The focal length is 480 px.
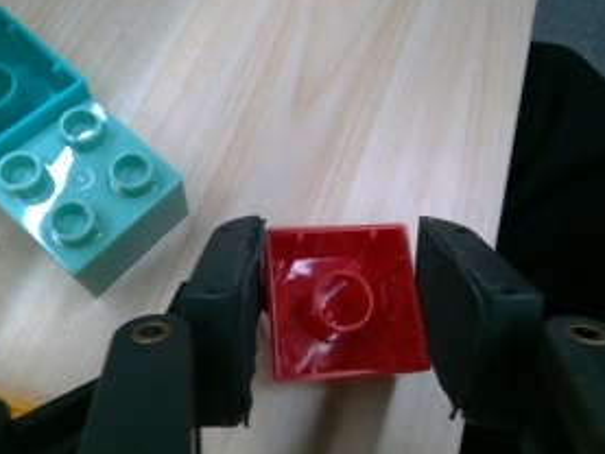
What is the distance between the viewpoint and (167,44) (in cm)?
14.4

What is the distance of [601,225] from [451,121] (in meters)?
0.106

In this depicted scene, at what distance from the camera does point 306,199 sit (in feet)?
0.430

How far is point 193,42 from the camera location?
0.146 m

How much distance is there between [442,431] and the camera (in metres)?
0.113

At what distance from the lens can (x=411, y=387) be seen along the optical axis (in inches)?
4.56

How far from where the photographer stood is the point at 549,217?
212 mm

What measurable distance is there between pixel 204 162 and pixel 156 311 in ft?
0.139

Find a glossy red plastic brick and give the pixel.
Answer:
(343, 313)

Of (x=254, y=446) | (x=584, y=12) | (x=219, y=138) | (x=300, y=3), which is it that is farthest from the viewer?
(x=584, y=12)

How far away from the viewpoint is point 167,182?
0.106 metres

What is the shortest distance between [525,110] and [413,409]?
7.07 inches

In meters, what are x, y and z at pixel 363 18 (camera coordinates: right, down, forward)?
(0.020, -0.070, 0.159)

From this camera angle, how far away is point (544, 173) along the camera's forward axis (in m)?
0.218

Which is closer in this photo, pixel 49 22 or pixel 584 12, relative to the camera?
pixel 49 22

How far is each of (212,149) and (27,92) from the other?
0.153ft

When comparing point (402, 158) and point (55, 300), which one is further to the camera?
point (402, 158)

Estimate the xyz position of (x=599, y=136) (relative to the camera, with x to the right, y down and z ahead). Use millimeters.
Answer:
(142, -43, 226)
